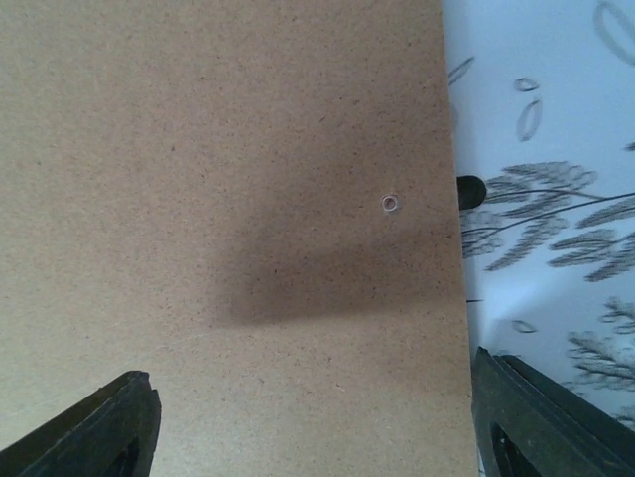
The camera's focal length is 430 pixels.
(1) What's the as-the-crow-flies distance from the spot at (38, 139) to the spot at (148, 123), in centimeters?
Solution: 3.8 centimeters
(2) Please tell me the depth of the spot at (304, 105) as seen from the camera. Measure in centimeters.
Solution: 9.6 centimeters
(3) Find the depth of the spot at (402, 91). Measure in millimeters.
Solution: 90 millimeters
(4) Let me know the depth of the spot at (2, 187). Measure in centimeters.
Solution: 12.5 centimeters
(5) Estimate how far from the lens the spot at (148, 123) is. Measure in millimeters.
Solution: 107 millimeters
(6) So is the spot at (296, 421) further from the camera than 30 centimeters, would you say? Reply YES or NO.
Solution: NO
